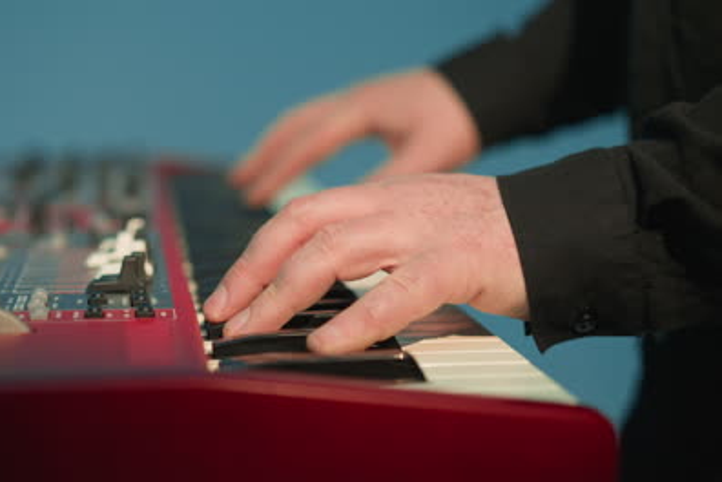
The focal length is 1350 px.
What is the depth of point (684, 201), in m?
0.643
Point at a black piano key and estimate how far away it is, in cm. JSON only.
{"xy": [338, 366], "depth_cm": 59.5}
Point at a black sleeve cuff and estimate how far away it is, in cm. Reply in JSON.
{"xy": [578, 247], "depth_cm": 65.3}
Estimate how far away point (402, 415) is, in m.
0.540
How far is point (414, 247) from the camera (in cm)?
64.5
